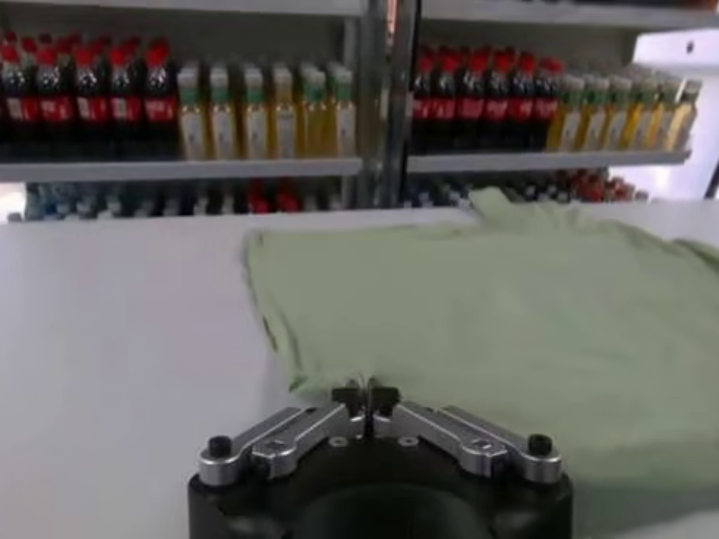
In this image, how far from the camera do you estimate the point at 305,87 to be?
1.137 metres

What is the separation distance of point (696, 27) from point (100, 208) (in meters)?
1.610

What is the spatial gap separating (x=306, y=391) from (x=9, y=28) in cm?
138.5

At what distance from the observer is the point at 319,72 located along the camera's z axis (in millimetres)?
1141

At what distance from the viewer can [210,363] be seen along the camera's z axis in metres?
0.390

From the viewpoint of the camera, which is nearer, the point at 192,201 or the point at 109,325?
the point at 109,325

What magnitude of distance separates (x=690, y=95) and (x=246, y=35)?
4.059 ft

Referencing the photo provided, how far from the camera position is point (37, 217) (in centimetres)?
116.1

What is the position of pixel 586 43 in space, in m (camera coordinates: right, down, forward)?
(0.736, -0.735, 1.613)

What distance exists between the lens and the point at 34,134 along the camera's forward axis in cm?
101.7

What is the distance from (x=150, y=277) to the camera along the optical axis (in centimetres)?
50.4

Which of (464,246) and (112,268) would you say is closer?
(112,268)

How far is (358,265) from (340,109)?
0.718 metres

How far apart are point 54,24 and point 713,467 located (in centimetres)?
154.7

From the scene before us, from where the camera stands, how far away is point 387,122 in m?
1.096

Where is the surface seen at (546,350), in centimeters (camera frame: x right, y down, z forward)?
(16.4, 7.1, 43.0)

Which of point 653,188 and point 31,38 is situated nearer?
point 31,38

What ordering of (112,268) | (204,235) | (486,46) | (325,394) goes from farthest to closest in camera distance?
(486,46)
(204,235)
(112,268)
(325,394)

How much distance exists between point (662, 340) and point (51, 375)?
0.530 metres

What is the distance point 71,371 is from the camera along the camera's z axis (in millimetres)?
371

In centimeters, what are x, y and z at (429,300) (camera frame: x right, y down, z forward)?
(7.1, 3.2, 49.8)

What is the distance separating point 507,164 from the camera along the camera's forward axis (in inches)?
51.37

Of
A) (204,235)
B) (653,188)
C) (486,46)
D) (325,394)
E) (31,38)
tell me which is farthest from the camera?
(653,188)
